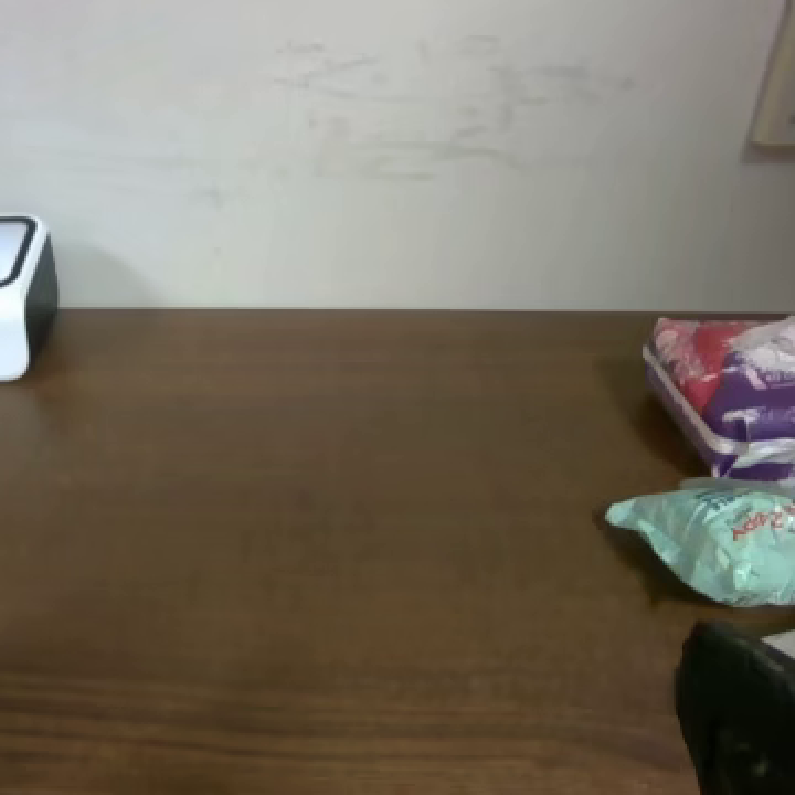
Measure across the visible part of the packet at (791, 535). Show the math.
Physical span ≈ 5.0 cm
Edges: (791, 489), (791, 603)
Span in pixels = 603 - 489 = 114 px
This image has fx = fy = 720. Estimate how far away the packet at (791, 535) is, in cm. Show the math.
Depth = focal length * physical span / span in pixels = 720 * 5.0 / 114 = 31.6 cm
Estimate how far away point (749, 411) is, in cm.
38.3
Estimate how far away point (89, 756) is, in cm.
26.7
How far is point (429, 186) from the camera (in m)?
0.585
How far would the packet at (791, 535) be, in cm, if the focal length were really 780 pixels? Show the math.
Depth = focal length * physical span / span in pixels = 780 * 5.0 / 114 = 34.2 cm
